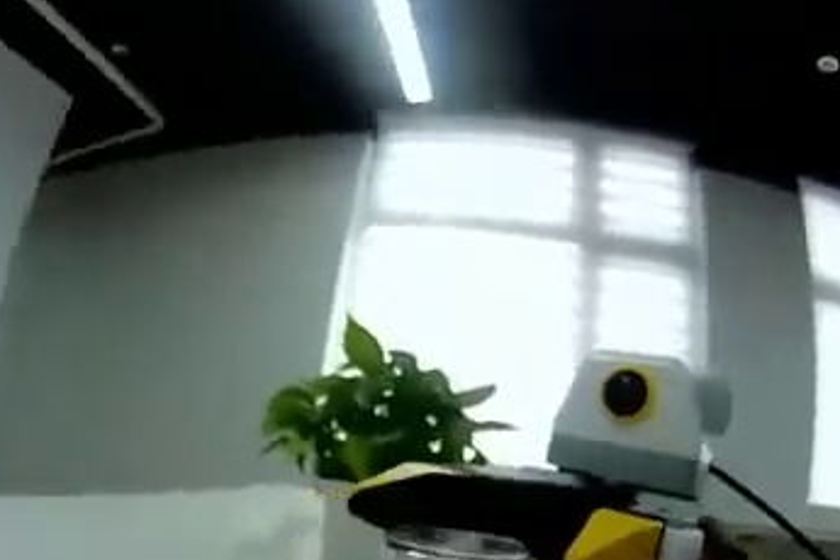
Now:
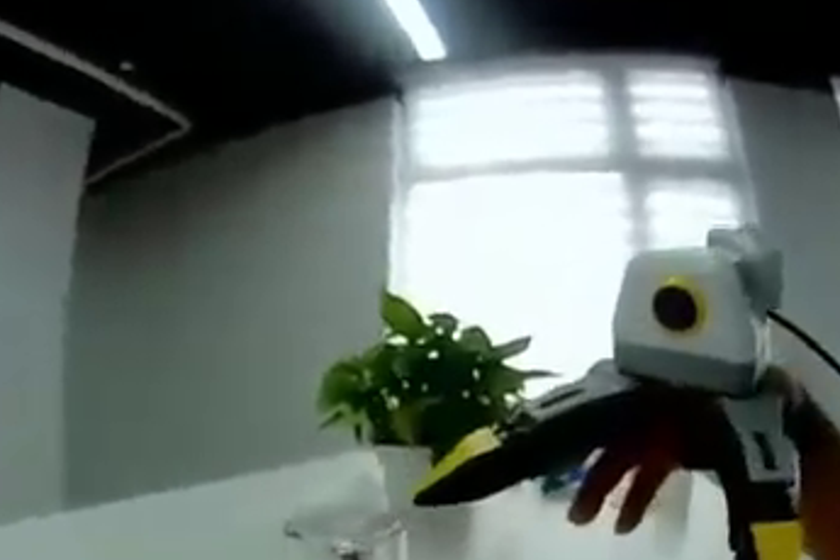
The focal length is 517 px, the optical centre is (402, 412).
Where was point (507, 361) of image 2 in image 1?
[467, 410]
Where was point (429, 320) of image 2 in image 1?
[389, 356]
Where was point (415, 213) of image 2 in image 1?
[367, 253]
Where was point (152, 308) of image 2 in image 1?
[90, 303]
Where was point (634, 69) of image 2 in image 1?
[609, 144]
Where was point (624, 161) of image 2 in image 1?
[584, 234]
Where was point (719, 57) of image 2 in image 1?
[694, 144]
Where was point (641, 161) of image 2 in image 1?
[601, 236]
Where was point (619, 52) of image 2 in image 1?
[598, 125]
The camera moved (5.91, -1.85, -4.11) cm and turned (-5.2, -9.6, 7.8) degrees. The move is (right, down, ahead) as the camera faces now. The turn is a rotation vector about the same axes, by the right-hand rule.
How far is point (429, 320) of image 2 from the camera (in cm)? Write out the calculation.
Same point in image 1: (389, 356)
Lens distortion: small
Corrected for the turn = (389, 356) rotated by (5.2, 9.6, -7.8) degrees = (465, 304)
Shift in x = 465 - 429 = 36 px
Pixels from centre = 465 - 402 = 63 px
Depth = (focal length × move right - pixels from centre × move ahead) / shift = (517 × 5.91 - 63 × (-4.11)) / 36 = (3055.47 - (-258.93)) / 36 = 3314.4 / 36 = 92.1 cm
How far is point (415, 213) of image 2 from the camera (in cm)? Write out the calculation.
Same point in image 1: (367, 253)
Lens distortion: too large to triangulate
Depth by eye ≈ 244.4 cm
